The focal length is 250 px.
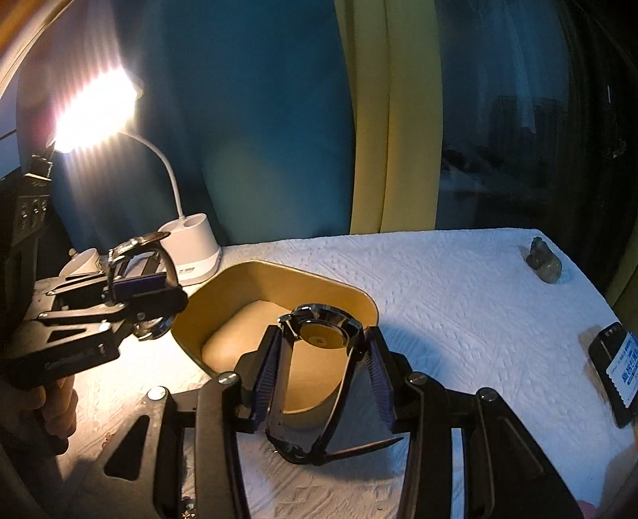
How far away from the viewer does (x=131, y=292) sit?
0.122 m

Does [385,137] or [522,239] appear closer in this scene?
[385,137]

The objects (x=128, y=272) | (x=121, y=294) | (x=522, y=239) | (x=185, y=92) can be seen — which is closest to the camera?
(x=121, y=294)

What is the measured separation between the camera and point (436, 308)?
0.774 feet

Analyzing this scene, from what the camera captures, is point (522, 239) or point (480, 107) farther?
point (480, 107)

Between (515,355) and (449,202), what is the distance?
411 millimetres

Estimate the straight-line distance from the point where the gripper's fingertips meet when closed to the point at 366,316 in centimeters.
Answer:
5.6

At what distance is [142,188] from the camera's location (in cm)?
35.2

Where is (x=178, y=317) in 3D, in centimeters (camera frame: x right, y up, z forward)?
(-13.0, -4.5, 19.0)

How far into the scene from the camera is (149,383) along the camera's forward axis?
0.606ft

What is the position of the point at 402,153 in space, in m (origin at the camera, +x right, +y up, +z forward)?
(0.103, 0.147, 0.279)

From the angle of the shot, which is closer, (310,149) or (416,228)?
(310,149)

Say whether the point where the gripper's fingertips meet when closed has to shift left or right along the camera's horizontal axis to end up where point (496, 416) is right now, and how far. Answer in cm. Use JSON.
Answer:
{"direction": "right", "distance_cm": 5.1}

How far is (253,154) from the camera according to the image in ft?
1.040

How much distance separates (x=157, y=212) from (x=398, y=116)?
43.8 cm

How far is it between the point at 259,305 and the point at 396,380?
21.1 centimetres

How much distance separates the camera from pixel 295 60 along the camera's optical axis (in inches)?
9.50

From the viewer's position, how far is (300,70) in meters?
0.251

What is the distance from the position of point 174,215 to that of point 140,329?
33.0 cm

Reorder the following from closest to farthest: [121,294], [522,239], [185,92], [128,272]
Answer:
[121,294] < [185,92] < [522,239] < [128,272]

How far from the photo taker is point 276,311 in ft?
0.826

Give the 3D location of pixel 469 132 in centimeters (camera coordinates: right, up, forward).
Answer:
(33.1, 30.3, 41.4)

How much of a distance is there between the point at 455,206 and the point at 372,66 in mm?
391

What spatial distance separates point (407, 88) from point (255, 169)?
0.238 m

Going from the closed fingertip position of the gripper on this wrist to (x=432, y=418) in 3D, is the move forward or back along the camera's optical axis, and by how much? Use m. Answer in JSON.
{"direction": "back", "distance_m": 0.076}

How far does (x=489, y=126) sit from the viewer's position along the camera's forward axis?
0.404m

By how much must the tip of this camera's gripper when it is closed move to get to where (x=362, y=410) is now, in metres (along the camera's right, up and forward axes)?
(0.029, -0.072, 0.031)
